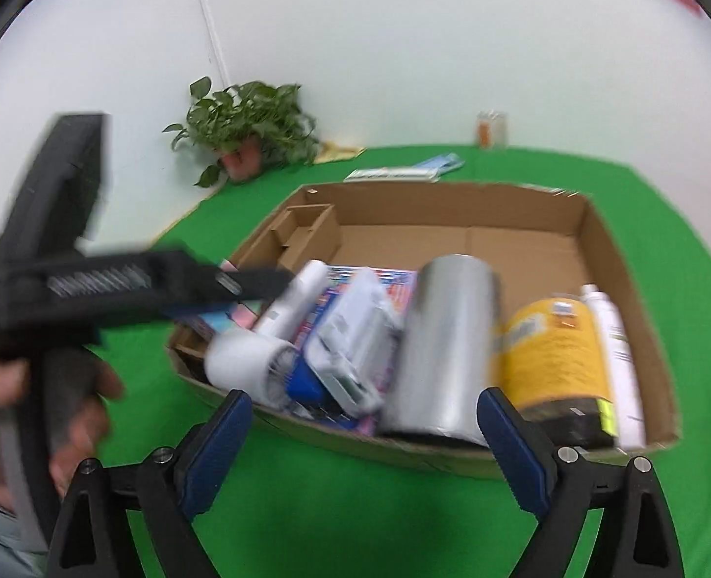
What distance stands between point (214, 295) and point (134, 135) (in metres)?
0.90

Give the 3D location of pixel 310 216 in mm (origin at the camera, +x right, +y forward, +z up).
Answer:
(-66, 433, 107)

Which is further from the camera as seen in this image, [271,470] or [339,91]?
[339,91]

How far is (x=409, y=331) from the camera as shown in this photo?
0.22 m

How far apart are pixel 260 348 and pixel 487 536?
0.23 meters

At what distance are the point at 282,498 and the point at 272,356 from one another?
12.6cm

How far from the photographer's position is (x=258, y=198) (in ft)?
2.46

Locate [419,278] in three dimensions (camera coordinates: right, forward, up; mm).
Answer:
(56, 258, 9)

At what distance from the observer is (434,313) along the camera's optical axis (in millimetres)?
215

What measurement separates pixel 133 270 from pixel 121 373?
1.385 feet

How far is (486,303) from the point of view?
217 millimetres

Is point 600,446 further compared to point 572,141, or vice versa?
point 572,141

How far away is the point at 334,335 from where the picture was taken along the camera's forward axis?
0.18 m

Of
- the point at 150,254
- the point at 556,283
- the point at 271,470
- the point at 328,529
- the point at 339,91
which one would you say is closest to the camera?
the point at 150,254

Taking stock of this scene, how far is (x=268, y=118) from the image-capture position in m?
0.78

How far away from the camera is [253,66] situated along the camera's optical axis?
0.80 m

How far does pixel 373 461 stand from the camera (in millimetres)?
216

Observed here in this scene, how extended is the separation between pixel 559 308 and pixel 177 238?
83.0 cm

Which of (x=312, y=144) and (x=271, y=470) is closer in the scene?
(x=271, y=470)

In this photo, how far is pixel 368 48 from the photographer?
0.69 metres

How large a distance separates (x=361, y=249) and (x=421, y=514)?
348 millimetres

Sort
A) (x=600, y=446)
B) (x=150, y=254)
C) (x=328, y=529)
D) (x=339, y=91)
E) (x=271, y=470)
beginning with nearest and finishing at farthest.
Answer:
(x=150, y=254), (x=600, y=446), (x=328, y=529), (x=271, y=470), (x=339, y=91)

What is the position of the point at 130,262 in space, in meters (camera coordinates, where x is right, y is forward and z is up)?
(-0.080, 0.085, 0.011)
